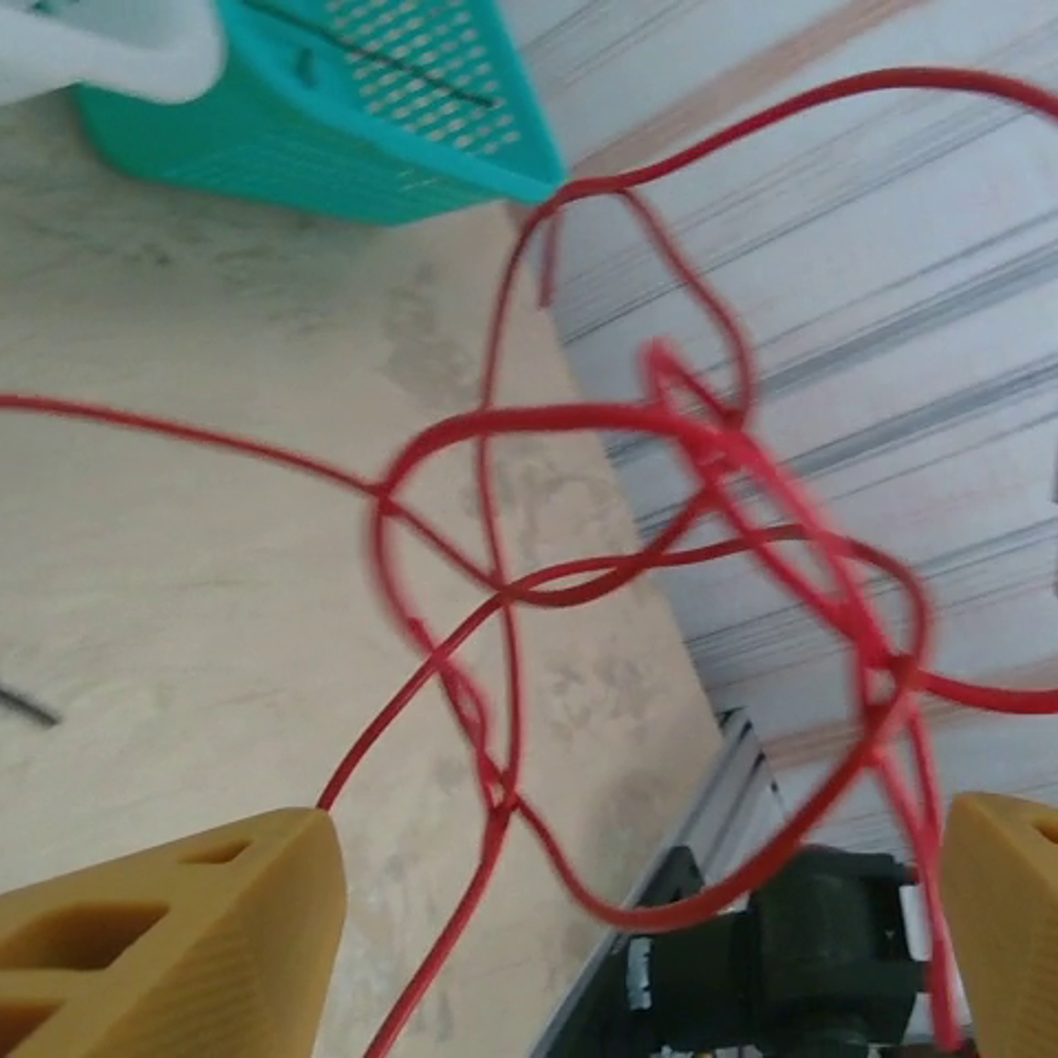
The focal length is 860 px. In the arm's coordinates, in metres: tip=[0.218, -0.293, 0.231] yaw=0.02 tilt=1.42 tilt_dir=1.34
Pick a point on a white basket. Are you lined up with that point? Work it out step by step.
White basket: pixel (1, 54)
Spot straight below the gripper: left of the picture
Error right in the picture ≈ -0.106 m (as if seen from straight overhead; perspective puts the point's pixel right of the landing spot)
Error up in the picture ≈ 0.165 m
Picture right, in the arm's axes = (cos(yaw), sin(yaw)) = (cos(0.02), sin(0.02)) = (1.000, 0.020)
Picture up, in the arm's axes = (-sin(yaw), cos(yaw)) = (-0.020, 1.000)
Move = error right × picture right + error up × picture up = -0.106 × (1.000, 0.020) + 0.165 × (-0.020, 1.000) = (-0.109, 0.163) m
Goal = tip + move = (0.218, -0.293) + (-0.109, 0.163) = (0.109, -0.130) m
Distance to move = √((-0.109)² + 0.163²) = 0.196 m
Lined up (within 0.02 m)? 0.196 ≥ 0.02, so no
